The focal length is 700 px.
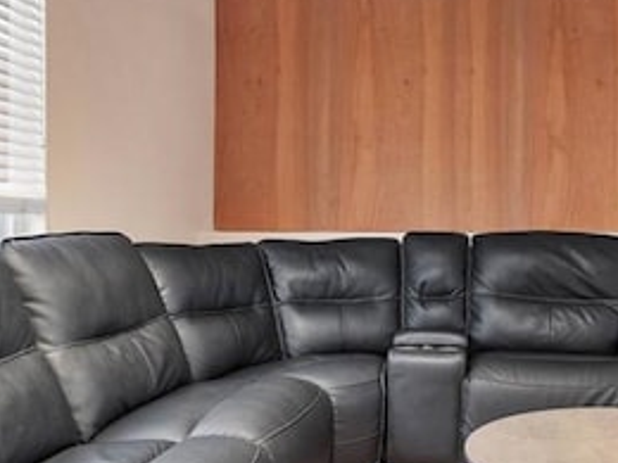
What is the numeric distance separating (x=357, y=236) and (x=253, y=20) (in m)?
1.39

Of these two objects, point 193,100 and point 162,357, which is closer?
point 162,357

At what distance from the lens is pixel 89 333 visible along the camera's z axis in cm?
233

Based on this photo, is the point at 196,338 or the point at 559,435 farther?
the point at 196,338

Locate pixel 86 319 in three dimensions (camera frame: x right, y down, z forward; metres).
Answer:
(-0.66, 0.27, 2.33)

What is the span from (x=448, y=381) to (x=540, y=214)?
131cm

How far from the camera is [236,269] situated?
3299mm

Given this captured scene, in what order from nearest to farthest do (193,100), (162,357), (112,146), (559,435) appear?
(559,435)
(162,357)
(112,146)
(193,100)

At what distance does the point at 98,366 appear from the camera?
228cm

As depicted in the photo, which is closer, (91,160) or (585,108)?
(91,160)

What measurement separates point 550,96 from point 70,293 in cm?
266

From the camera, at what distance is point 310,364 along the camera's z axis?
9.93 ft

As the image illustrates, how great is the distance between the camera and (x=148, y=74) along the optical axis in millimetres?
3441

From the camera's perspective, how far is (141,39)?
3381 millimetres

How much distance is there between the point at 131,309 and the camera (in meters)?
2.56

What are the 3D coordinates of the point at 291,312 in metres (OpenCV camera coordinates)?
(-0.06, 0.39, 3.44)

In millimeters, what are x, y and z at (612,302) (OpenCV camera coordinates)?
(1494, 353, 3230)

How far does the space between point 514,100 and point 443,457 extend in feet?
6.49

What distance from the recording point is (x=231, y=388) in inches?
102

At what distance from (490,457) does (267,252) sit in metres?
2.00

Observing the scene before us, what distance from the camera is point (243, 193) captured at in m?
4.17

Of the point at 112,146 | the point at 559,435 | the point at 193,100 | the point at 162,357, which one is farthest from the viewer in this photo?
the point at 193,100

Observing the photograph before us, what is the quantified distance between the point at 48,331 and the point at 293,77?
2315 millimetres
